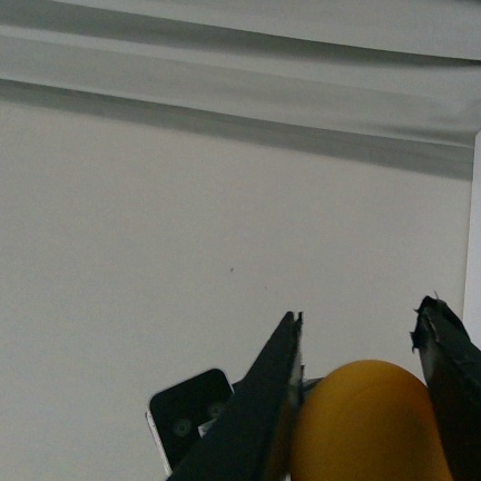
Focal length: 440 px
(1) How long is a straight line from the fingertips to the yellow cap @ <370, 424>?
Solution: 1.0 in.
